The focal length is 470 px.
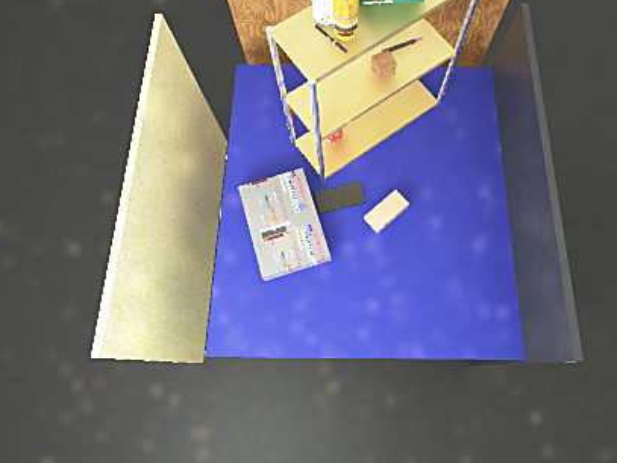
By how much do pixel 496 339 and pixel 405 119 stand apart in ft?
2.462

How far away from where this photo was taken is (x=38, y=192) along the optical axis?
7.448 ft

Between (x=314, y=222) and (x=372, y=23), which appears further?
(x=314, y=222)

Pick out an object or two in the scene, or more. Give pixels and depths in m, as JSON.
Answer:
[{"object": "phone", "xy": [338, 198], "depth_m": 1.478}, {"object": "can", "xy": [344, 6], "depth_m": 0.898}, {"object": "box", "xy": [385, 211], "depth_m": 1.421}]

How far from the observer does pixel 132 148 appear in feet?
4.343

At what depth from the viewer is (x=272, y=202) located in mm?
1439

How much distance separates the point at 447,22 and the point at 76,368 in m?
1.982

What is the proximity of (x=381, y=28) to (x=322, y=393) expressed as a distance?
1442 millimetres

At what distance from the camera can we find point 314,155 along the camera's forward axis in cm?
151.6

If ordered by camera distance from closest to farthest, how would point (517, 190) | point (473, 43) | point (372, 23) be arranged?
point (372, 23) < point (517, 190) < point (473, 43)

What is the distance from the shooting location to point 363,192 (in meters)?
1.478

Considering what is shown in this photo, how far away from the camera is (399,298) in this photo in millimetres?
1385

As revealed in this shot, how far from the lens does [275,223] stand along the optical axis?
1.419m

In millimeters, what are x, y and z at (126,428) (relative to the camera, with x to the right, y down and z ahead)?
(-704, 765, 1951)

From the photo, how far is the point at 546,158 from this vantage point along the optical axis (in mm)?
1154

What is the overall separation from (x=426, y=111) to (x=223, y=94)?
1191 millimetres

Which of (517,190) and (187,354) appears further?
(187,354)

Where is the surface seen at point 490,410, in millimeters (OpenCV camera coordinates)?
(728, 711, 1855)
